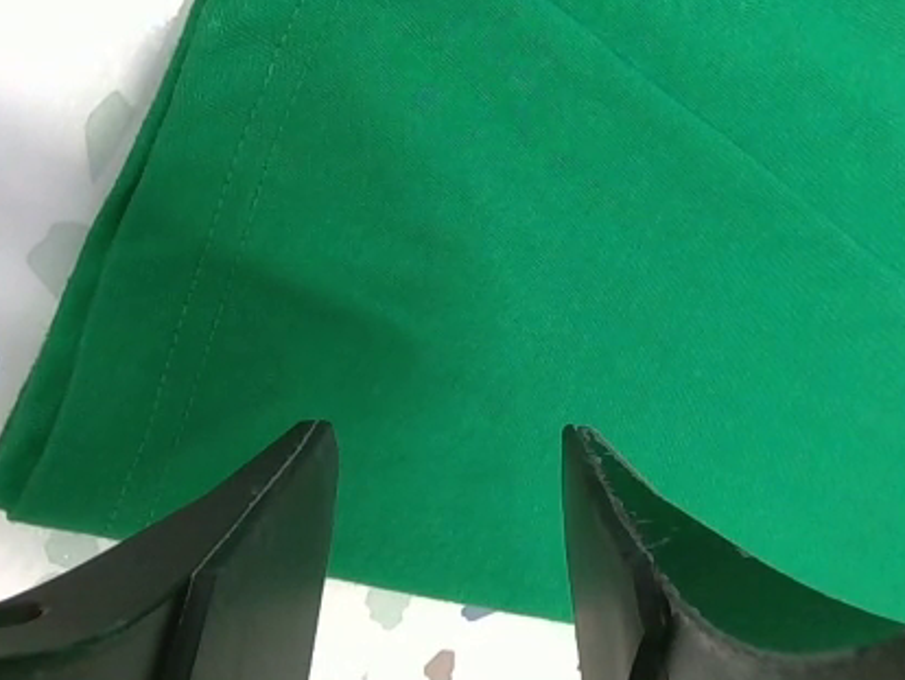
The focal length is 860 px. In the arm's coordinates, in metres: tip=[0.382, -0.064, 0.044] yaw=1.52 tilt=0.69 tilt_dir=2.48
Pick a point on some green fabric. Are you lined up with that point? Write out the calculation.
Green fabric: at (709, 116)
Going straight down, the gripper lands at: (384, 377)
Error right in the picture ≈ 0.080 m
Error up in the picture ≈ 0.050 m
Picture right, in the arm's axes = (cos(yaw), sin(yaw)) = (cos(1.52), sin(1.52)) = (0.051, 0.999)
Picture up, in the arm's axes = (-sin(yaw), cos(yaw)) = (-0.999, 0.051)
Move = error right × picture right + error up × picture up = 0.080 × (0.051, 0.999) + 0.050 × (-0.999, 0.051) = (-0.046, 0.082) m
Goal = tip + move = (0.382, -0.064) + (-0.046, 0.082) = (0.336, 0.018) m
Length of the move = √((-0.046)² + 0.082²) = 0.094 m
Lined up (within 0.02 m)? 0.094 ≥ 0.02, so no
